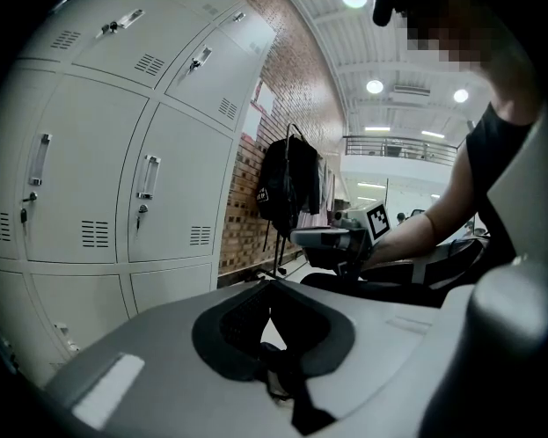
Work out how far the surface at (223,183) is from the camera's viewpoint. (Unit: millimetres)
430 millimetres
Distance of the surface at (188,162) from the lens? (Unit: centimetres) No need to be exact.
32 centimetres
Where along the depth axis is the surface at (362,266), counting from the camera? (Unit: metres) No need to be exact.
0.22 metres
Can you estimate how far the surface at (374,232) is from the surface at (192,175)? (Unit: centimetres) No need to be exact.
45 centimetres
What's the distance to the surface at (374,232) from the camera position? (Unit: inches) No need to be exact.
8 inches
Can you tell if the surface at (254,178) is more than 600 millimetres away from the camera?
Yes
